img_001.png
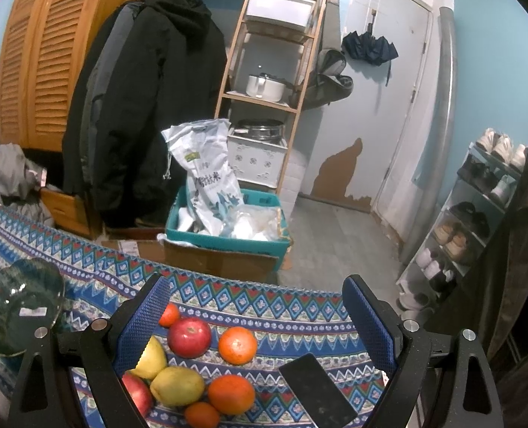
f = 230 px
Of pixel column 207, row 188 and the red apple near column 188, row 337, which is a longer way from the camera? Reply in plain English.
Probably pixel column 207, row 188.

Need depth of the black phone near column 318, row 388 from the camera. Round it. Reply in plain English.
The depth is 30 cm.

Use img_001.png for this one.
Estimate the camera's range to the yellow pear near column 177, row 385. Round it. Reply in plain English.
Approximately 22 cm.

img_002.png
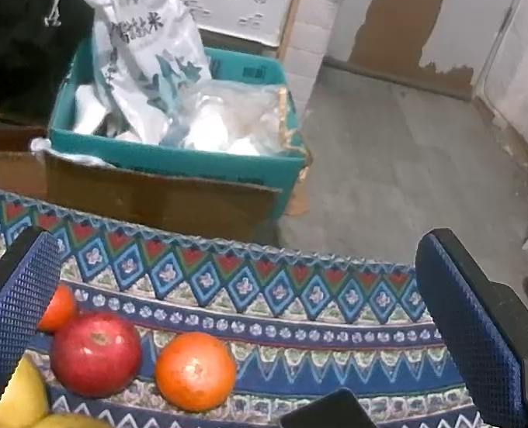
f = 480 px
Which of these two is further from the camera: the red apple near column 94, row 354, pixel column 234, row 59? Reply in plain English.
Pixel column 234, row 59 is the more distant one.

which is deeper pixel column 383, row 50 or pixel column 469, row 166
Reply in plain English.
Pixel column 383, row 50 is further.

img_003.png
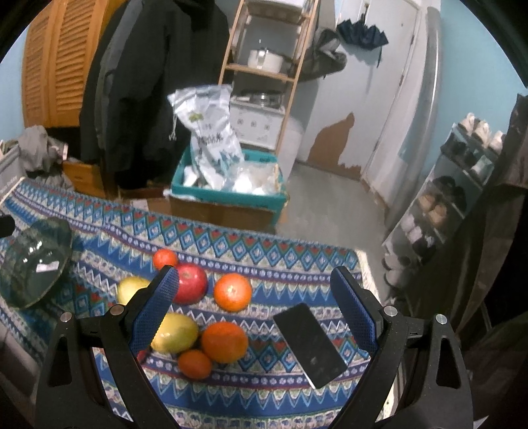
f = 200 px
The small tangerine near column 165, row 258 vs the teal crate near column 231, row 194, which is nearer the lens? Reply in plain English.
Going with the small tangerine.

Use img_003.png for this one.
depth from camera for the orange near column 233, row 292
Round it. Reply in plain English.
Somewhere near 30 cm.

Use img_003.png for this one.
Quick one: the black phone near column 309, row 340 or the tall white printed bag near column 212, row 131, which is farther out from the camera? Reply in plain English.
The tall white printed bag is further.

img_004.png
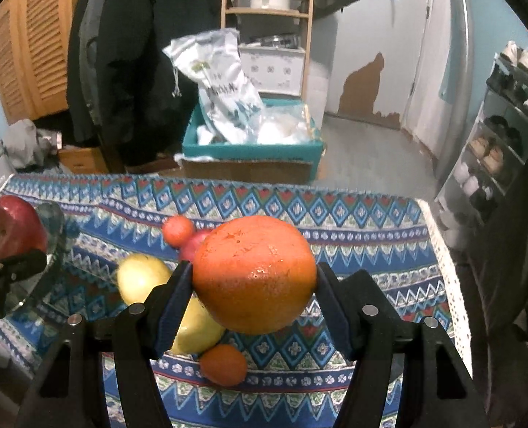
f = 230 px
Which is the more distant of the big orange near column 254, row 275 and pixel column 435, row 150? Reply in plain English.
The more distant is pixel column 435, row 150.

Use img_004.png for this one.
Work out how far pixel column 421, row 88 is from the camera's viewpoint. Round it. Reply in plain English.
It's roughly 118 cm from the lens.

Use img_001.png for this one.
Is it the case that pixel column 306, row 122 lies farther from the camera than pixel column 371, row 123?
no

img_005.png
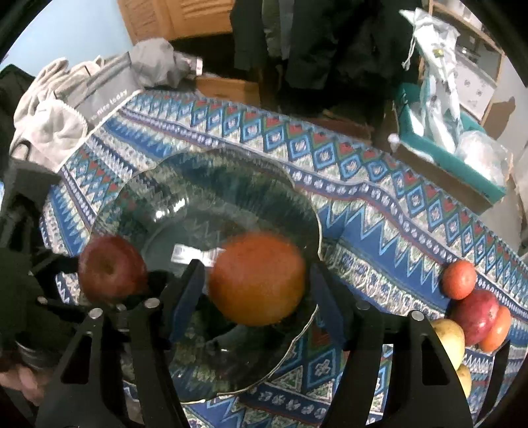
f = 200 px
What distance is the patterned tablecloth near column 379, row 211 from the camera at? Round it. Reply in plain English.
About 17 cm from the camera.

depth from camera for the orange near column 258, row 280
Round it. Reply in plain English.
I'd say 10 cm.

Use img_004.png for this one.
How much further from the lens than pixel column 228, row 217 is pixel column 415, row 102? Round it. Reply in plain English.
About 94 cm.

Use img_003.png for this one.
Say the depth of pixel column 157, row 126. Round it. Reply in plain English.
Pixel column 157, row 126 sits about 62 cm away.

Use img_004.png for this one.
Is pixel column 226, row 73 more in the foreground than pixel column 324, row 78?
yes

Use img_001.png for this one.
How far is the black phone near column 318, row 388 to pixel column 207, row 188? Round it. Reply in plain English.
Best guess: 56 cm.

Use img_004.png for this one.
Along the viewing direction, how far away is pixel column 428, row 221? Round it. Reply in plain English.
The depth is 32 cm.

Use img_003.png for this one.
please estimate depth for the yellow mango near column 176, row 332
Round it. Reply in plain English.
It's roughly 22 cm from the lens.

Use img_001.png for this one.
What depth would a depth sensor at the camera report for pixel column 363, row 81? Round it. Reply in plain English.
Approximately 135 cm.

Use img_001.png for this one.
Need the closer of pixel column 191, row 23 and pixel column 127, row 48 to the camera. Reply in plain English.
Closer: pixel column 127, row 48

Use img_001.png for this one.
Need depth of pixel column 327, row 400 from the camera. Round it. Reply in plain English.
28 cm or so.

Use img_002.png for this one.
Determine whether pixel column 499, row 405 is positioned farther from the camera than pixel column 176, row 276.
no

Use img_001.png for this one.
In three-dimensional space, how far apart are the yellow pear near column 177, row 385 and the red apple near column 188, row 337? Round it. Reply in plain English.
I get 8 cm.

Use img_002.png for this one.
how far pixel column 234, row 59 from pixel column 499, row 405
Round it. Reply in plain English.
Around 80 cm, point to point.

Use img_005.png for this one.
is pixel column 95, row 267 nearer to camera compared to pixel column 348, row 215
yes

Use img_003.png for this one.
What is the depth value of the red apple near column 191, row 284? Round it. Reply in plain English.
It's about 29 cm away.

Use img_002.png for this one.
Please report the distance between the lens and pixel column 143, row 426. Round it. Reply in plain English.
I'd say 35 cm.

